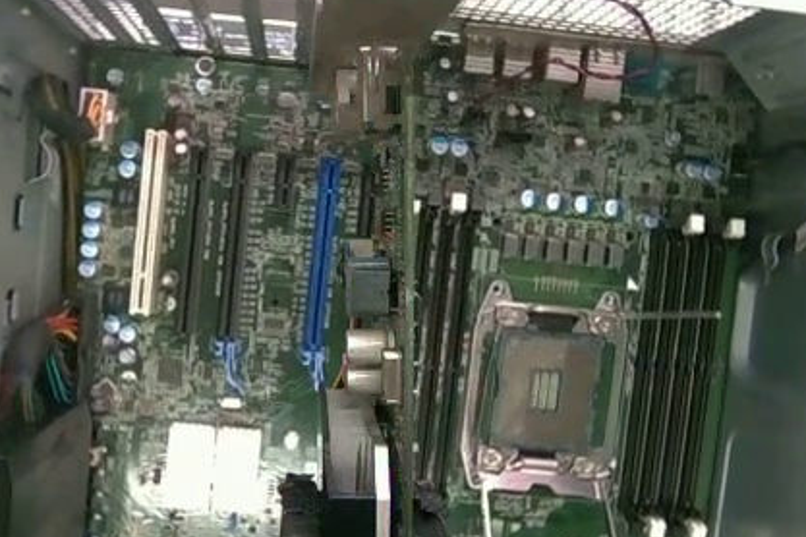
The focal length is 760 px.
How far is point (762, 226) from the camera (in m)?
0.36
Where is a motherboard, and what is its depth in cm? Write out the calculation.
Location: (524, 238)
Endpoints: (102, 310), (730, 320)
Apparent size = √((730 - 102)² + (320 - 310)²) = 628 px
Physical size ≈ 30.5 cm
Depth = focal length × physical size / apparent size = 760 × 30.5 / 628 = 36.9 cm
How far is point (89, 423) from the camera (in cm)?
33.7
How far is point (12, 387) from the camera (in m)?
0.29
